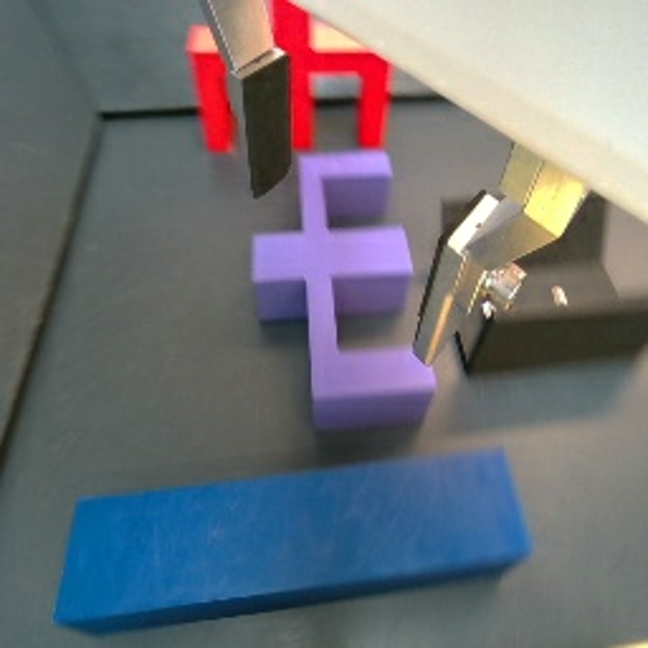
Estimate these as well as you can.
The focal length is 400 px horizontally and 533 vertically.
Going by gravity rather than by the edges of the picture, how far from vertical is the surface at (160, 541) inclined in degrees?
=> 89 degrees.
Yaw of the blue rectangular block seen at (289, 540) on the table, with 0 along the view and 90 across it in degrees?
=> 82 degrees.
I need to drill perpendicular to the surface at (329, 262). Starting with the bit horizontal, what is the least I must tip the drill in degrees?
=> 90 degrees.
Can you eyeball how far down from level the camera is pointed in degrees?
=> 54 degrees.
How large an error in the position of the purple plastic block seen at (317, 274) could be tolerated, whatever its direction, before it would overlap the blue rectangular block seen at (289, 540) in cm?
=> 3 centimeters.
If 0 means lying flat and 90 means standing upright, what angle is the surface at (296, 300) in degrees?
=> 89 degrees.
